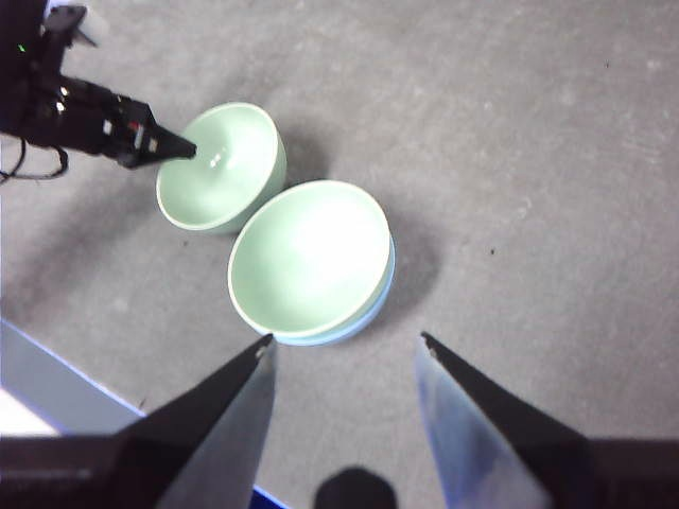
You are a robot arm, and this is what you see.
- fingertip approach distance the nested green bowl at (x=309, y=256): 10.9 inches
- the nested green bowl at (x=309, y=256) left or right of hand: Left
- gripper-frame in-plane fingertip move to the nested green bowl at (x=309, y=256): 1.3 inches to the left, 3.2 inches down
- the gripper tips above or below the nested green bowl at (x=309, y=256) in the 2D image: Below
